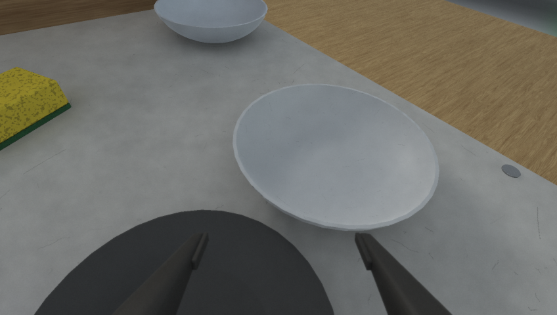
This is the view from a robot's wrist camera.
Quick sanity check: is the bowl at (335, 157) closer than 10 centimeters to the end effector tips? No
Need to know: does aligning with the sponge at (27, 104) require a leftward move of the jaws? Yes
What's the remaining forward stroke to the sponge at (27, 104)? 17.3 centimeters
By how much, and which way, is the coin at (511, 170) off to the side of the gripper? 25.4 centimeters right
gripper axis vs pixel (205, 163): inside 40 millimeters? No
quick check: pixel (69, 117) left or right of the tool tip Left
